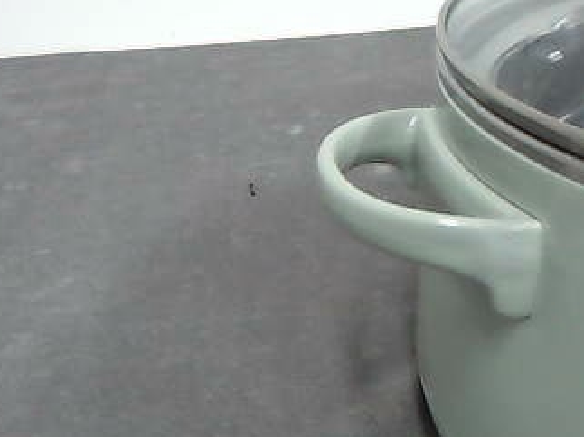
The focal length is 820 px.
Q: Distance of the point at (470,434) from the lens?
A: Close to 230 millimeters.
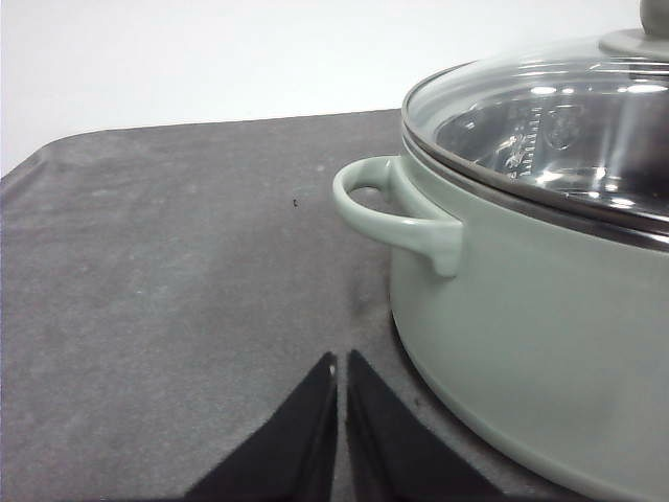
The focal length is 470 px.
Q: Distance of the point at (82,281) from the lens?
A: Close to 382 millimeters.
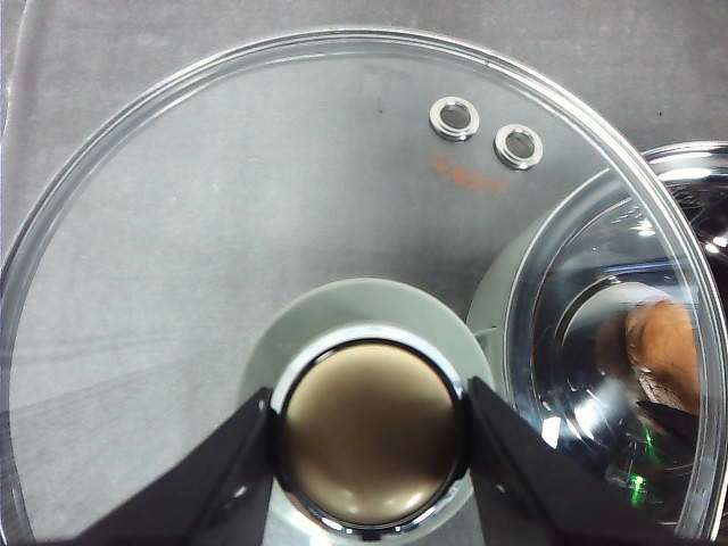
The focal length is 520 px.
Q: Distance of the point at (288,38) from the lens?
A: Close to 174 millimeters.
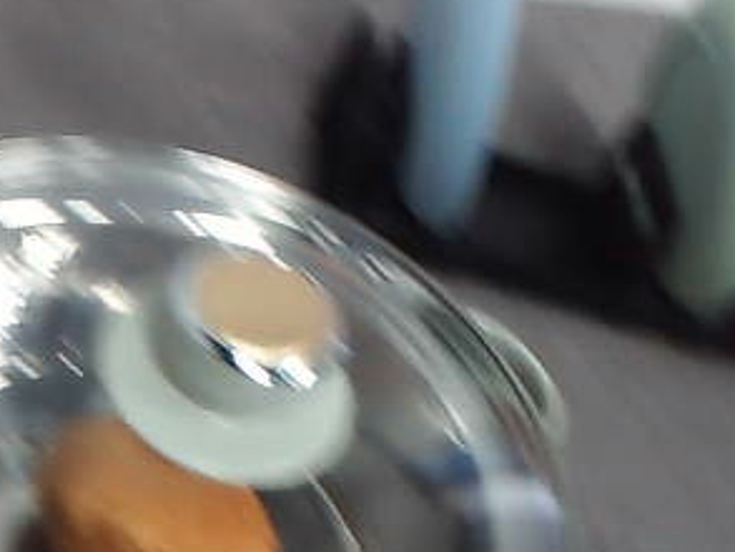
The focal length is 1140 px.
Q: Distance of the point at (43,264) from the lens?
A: Close to 390 millimeters.
